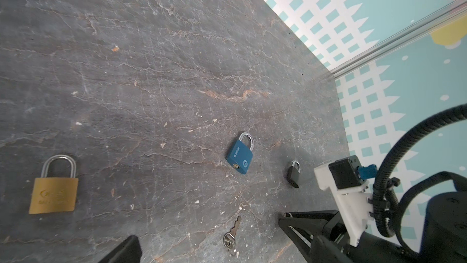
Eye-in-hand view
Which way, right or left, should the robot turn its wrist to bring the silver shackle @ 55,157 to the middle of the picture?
Left
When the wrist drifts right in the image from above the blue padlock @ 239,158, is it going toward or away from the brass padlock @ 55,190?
Away from
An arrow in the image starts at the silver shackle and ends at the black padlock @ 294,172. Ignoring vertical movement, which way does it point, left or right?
Right
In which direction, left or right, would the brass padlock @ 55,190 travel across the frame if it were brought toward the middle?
Right
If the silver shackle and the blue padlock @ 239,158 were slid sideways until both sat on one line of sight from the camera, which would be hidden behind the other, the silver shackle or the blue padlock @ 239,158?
The blue padlock
